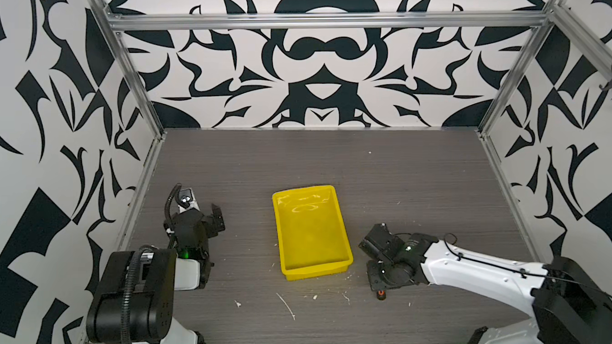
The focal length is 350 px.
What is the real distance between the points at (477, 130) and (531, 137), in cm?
24.0
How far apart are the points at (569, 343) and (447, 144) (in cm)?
89.2
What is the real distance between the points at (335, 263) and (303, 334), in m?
0.179
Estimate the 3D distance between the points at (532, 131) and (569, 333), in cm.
77.0
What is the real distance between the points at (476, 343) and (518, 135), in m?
0.703
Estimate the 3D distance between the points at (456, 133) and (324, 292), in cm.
75.3
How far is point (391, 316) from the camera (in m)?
0.840
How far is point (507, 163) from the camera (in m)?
1.179
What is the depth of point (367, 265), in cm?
78.3
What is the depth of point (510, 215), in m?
1.027
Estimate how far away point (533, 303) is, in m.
0.441
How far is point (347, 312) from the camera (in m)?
0.855
